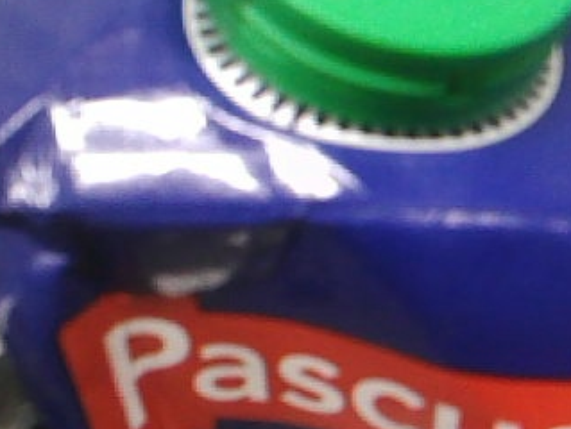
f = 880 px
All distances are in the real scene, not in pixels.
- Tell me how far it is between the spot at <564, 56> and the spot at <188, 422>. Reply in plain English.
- The estimated distance from the spot at <188, 422> to the spot at <564, 56> is 4.1 cm.
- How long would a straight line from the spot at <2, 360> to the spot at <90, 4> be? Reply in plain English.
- The distance of the spot at <2, 360> from the spot at <90, 4> is about 4.3 cm.
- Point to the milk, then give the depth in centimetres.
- <371, 197>, 5.6 cm
